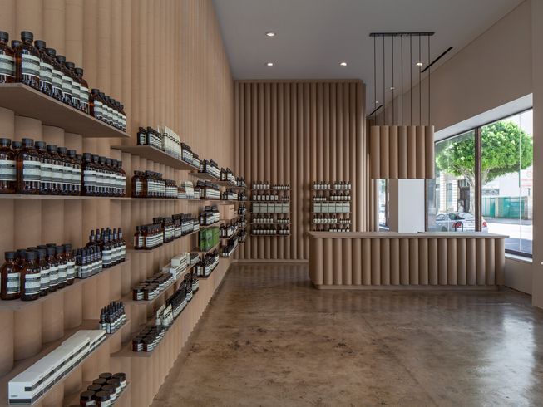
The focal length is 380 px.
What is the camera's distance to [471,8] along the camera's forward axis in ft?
20.6

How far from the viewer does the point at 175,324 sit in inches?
139

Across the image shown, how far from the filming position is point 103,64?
2264 mm

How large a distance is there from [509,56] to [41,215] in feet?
23.9

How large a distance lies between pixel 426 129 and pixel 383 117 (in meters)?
6.23

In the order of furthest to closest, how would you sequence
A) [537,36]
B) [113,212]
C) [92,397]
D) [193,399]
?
[537,36] > [193,399] > [113,212] > [92,397]

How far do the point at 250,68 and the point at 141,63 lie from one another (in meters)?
6.59

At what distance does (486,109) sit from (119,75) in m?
6.80

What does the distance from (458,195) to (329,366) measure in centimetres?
721

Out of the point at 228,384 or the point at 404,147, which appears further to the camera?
the point at 404,147

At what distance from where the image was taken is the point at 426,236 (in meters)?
6.83

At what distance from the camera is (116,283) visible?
2515mm

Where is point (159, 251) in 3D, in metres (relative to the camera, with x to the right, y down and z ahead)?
(-1.02, 0.43, 3.41)

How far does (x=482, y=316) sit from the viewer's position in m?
5.29

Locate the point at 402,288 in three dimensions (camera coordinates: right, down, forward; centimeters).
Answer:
(239, 155, 694)

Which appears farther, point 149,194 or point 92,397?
point 149,194

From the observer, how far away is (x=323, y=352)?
13.0 feet

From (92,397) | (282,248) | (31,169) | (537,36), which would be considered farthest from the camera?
(282,248)

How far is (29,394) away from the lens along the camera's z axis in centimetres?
127

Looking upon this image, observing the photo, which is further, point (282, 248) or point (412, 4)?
point (282, 248)

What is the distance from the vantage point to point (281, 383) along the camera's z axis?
3.29 meters

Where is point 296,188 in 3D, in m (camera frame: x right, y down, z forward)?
(0.65, -0.40, 9.88)

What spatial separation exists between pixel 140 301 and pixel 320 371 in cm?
187
